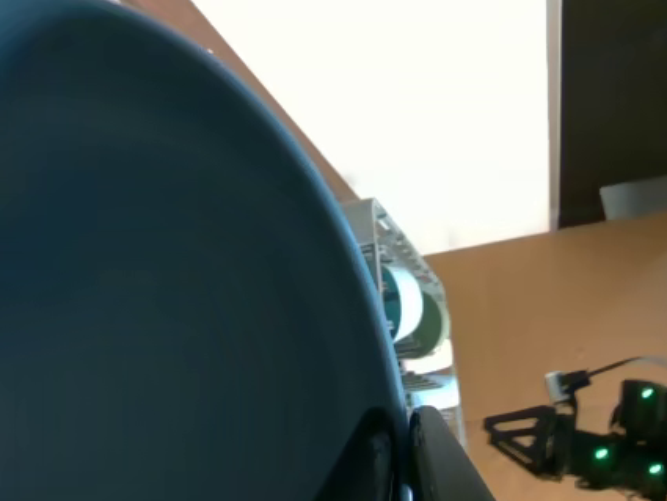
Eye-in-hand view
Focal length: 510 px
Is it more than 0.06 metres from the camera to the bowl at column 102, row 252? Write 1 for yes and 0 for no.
1
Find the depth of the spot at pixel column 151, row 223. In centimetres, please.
The camera is separated from the spot at pixel column 151, row 223 by 14 centimetres.
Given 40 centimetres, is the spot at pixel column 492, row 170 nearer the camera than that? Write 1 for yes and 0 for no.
0
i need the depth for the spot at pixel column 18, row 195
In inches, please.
The spot at pixel column 18, row 195 is at a depth of 6 inches.
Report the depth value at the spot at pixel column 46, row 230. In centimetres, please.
The camera sees the spot at pixel column 46, row 230 at a depth of 15 centimetres.
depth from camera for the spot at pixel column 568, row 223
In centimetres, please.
The z-distance from the camera to the spot at pixel column 568, row 223 is 117 centimetres.
